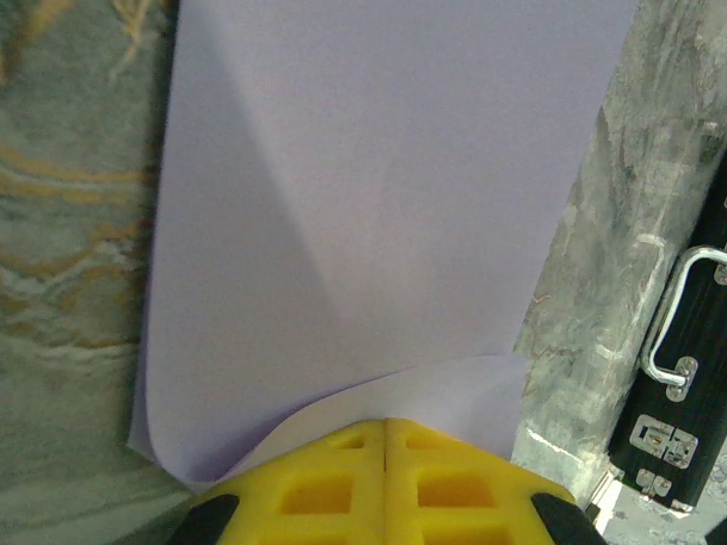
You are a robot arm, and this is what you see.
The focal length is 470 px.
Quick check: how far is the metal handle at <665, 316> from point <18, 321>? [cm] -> The real-world distance between the metal handle at <665, 316> and point <18, 321> is approximately 38.4 centimeters.
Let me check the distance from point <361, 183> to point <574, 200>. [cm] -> The real-world distance between point <361, 183> and point <574, 200> is approximately 9.5 centimeters.
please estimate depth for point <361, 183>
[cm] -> Measured from the camera, point <361, 183> is 6.8 centimeters away.
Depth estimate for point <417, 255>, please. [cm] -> Point <417, 255> appears at a camera distance of 8.4 centimeters.
